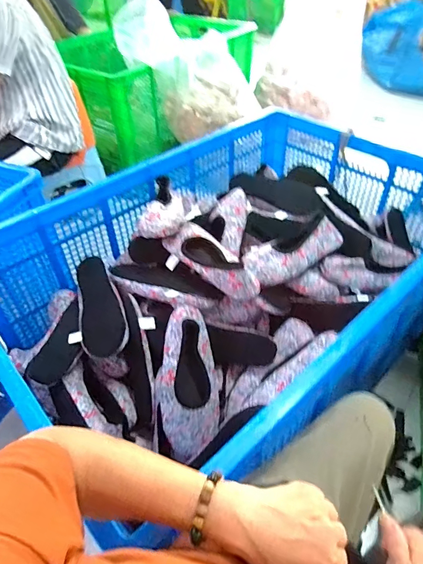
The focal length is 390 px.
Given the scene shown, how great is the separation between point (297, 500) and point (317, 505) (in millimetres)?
21

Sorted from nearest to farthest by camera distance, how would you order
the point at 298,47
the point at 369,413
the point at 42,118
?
the point at 369,413 → the point at 42,118 → the point at 298,47

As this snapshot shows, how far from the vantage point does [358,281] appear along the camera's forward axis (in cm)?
85.3

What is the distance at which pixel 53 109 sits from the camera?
137.4cm

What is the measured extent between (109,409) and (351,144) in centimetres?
94.4

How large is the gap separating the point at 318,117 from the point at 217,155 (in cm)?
123.7

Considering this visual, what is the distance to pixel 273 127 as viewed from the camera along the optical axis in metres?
1.223

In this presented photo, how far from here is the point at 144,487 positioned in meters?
0.343

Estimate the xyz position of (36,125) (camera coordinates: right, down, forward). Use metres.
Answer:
(-0.613, -0.549, 1.362)

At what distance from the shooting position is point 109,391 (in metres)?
0.816

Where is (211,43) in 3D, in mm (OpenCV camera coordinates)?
(1, -1099, 1790)

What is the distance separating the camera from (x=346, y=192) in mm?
1148

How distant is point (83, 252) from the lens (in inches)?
37.59

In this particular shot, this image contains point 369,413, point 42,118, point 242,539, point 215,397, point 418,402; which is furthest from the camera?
point 42,118

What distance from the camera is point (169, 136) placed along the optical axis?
182.7 centimetres

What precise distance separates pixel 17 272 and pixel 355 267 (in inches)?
29.47

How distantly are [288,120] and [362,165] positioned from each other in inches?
11.05

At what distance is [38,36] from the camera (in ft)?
4.144

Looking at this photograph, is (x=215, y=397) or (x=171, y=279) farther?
(x=171, y=279)

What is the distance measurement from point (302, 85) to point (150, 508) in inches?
85.34

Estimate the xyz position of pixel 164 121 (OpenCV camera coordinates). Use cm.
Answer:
(-21.8, -73.8, 179.0)

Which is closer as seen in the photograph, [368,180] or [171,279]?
[171,279]

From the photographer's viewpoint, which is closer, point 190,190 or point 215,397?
point 215,397
